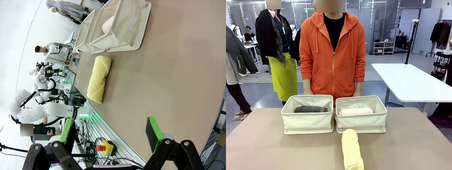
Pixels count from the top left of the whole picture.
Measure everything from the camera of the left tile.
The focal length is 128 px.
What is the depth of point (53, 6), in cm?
208.0
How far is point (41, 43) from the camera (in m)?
4.060
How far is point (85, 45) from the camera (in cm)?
68.0
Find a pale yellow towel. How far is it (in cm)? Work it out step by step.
Pixel: (99, 79)
Endpoints: (93, 100), (104, 56)
Apparent span = √((104 - 93)² + (100 - 56)²) = 45 px
True span ≈ 21.2 cm
Distance from the camera = focal length × true span / apparent span = 128 × 21.2 / 45 = 60.3 cm
